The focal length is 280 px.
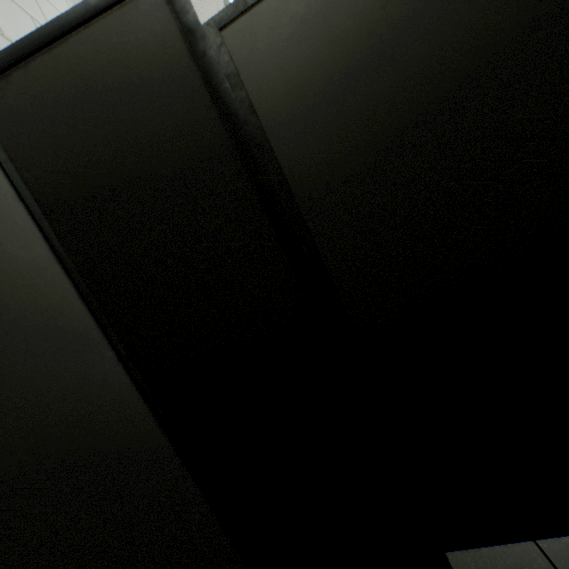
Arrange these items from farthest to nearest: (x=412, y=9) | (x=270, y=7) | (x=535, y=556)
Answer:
1. (x=535, y=556)
2. (x=270, y=7)
3. (x=412, y=9)

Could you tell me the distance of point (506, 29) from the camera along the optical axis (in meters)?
0.61

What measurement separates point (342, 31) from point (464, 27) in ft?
0.86

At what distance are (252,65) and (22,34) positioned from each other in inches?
38.6

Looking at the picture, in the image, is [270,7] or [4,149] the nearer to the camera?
[4,149]

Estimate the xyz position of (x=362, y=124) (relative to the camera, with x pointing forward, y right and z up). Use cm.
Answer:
(70, 19, 40)

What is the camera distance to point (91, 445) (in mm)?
513

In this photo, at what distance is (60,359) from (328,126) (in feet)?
2.55

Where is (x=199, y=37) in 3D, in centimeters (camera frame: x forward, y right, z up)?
(57, -17, 49)

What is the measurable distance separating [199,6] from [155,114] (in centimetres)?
253

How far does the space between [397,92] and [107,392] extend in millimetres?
936

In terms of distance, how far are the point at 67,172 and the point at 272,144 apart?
0.48 m

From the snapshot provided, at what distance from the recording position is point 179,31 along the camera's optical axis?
570 millimetres

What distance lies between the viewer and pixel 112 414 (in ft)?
1.91

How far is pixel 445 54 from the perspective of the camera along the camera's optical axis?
25.2 inches

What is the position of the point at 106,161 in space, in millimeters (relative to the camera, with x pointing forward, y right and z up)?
(618, -387, 267)

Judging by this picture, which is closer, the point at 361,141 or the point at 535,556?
the point at 361,141

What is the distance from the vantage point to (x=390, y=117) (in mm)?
689

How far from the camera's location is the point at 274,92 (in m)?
0.72

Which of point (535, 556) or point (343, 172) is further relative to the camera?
point (535, 556)

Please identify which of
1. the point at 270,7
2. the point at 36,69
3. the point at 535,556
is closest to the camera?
the point at 36,69

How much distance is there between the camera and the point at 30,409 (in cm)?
45

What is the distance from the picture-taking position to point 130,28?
57cm
